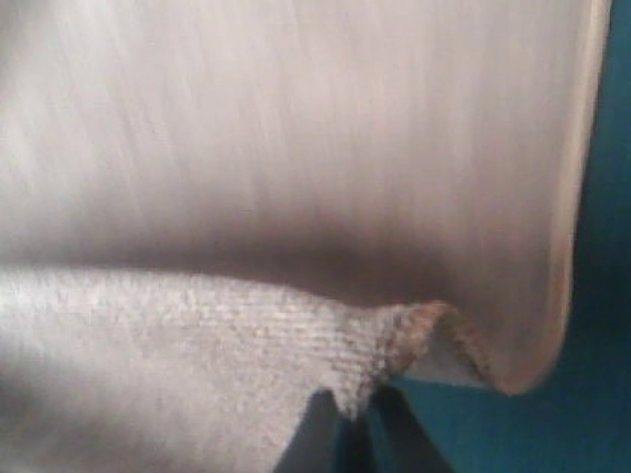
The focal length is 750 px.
> The spot at pixel <569, 144> — depth?
6.8 inches
> Which one is less deep in the scene, the spot at pixel <53, 26> or the spot at pixel <483, 168>?
The spot at pixel <483, 168>
> What's the straight distance from the spot at pixel <318, 70> over to the spot at pixel <568, 6>?
2.6 inches
> Between the spot at pixel <318, 70> and the spot at pixel <568, 6>, which is further from where the shot was taken?
The spot at pixel <318, 70>
